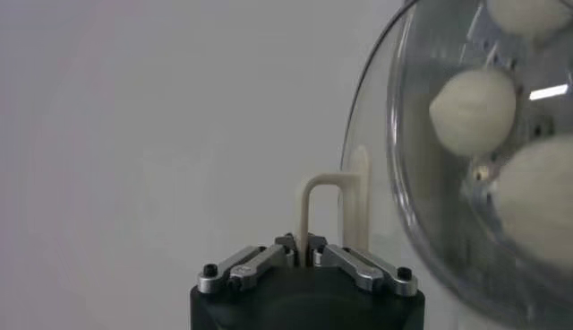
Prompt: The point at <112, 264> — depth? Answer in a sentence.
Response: Judging by eye, the point at <112, 264> is 50.3 centimeters from the camera.

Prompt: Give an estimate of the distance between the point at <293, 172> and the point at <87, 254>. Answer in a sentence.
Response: Measured point to point, the point at <293, 172> and the point at <87, 254> are 37.9 centimeters apart.

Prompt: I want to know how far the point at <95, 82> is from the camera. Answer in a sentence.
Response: The camera's distance to the point at <95, 82> comes out to 49.1 centimeters.

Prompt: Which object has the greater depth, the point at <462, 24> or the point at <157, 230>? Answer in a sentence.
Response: Of the point at <462, 24> and the point at <157, 230>, the more distant from the viewpoint is the point at <157, 230>.

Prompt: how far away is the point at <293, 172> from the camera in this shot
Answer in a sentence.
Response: Along the camera's viewing axis, the point at <293, 172> is 51.4 centimeters out.

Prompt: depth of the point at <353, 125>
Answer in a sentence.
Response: Judging by eye, the point at <353, 125> is 50.9 centimeters from the camera.

